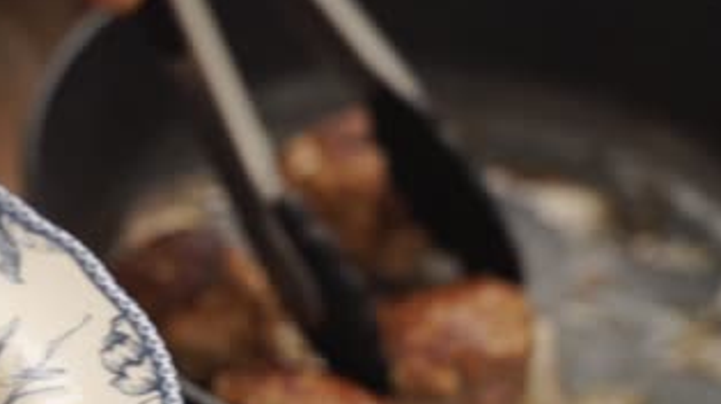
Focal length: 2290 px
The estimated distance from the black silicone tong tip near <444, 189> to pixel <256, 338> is 9 centimeters.
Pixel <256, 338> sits 69 centimeters from the camera.
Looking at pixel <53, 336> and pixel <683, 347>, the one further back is pixel <683, 347>.
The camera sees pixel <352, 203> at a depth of 75 centimeters.
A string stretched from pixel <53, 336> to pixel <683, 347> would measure 37 centimeters.
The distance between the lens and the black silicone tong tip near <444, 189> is 74 centimeters.
